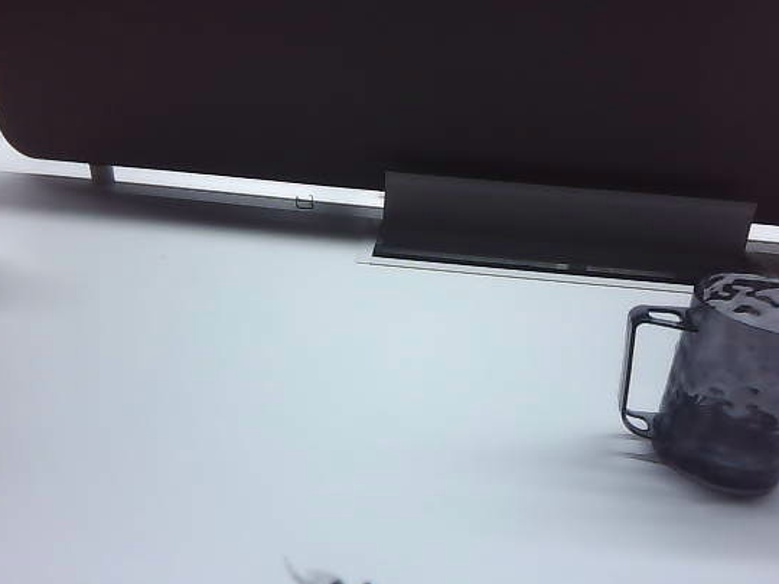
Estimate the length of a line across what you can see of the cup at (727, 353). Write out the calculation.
Actual size ~ 12.1 cm
Edge pixels: (673, 467), (765, 276)
Apparent size = sqrt((765 - 673)**2 + (467 - 276)**2) = 212 px
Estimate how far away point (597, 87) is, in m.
0.620
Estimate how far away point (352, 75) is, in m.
0.632
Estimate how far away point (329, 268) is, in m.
0.578
